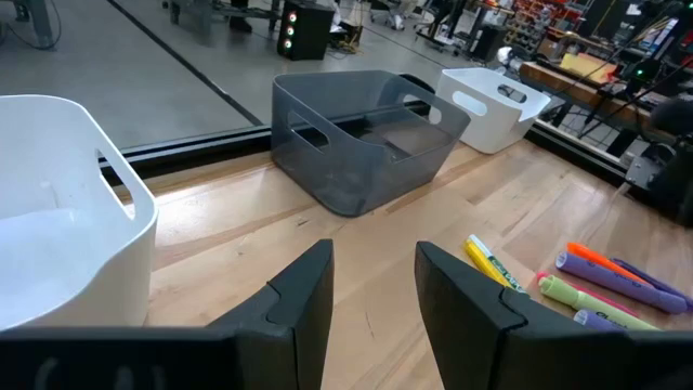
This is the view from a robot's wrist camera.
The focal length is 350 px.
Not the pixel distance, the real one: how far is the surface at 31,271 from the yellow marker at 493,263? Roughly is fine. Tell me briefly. Around 34 cm, point to point.
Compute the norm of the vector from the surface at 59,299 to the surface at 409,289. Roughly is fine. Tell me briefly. Looks like 23 cm.
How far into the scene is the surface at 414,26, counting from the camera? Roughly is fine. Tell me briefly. Estimated at 482 cm.
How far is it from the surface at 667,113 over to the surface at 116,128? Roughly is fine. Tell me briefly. Looks like 220 cm.
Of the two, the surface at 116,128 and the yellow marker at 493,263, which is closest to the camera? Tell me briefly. Pretty sure it's the yellow marker at 493,263.
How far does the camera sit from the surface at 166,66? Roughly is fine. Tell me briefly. Somewhere near 266 cm.
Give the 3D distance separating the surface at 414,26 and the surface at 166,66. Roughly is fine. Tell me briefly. 343 cm
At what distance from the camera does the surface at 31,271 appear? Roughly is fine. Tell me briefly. Looks like 21 cm.
